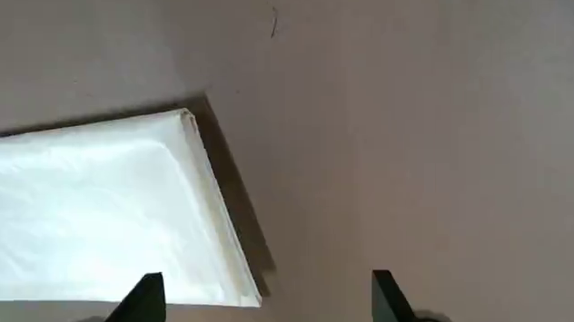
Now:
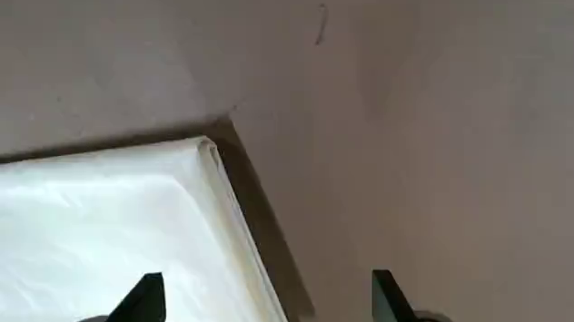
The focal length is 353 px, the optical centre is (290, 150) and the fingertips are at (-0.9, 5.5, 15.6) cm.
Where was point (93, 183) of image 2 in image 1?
[91, 150]
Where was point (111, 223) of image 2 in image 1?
[103, 188]
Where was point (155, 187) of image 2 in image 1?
[144, 153]
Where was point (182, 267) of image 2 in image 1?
[163, 226]
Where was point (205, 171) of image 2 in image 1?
[185, 137]
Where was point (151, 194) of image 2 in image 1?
[140, 160]
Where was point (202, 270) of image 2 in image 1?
[180, 229]
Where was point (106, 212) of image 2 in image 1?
[100, 178]
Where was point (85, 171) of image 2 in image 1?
[85, 140]
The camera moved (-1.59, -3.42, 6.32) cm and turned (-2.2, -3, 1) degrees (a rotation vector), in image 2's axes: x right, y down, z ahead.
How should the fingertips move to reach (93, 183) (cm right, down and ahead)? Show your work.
Same point in image 1: (91, 150)
Lens distortion: small
Corrected for the turn = (91, 150) rotated by (2.2, 3, -1) degrees = (114, 140)
Disparity in y = 140 - 183 = -43 px
Pixels from centre = 140 - 150 = -10 px
Depth = (focal length * move down - pixels from centre * move ahead) / disparity = (353 * (-3.42) - (-10) * 6.32) / (-43) = (-1207.26 - (-63.2)) / (-43) = -1144.06 / (-43) = 26.6 cm
Right of the camera: about -15.0 cm
Down from the camera: about 2.6 cm
From the fingertips = (right, down, depth) - fingertips = (-15.0, 2.6, 26.6) - (-0.9, 5.5, 15.6) = (-14.1, -2.9, 11.0) cm
If I closed now, would that point be between the fingertips? no
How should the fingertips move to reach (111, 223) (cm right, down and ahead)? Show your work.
Same point in image 1: (103, 188)
Lens distortion: small
Corrected for the turn = (103, 188) rotated by (2.2, 3, -1) degrees = (127, 177)
Disparity in y = 177 - 223 = -46 px
Pixels from centre = 177 - 150 = 27 px
Depth = (focal length * move down - pixels from centre * move ahead) / disparity = (353 * (-3.42) - 27 * 6.32) / (-46) = (-1207.26 - 170.64) / (-46) = -1377.9 / (-46) = 30.0 cm
Right of the camera: about -15.4 cm
Down from the camera: about 6.3 cm
From the fingertips = (right, down, depth) - fingertips = (-15.4, 6.3, 30.0) - (-0.9, 5.5, 15.6) = (-14.5, 0.8, 14.4) cm
If I closed now, would that point be between the fingertips? no
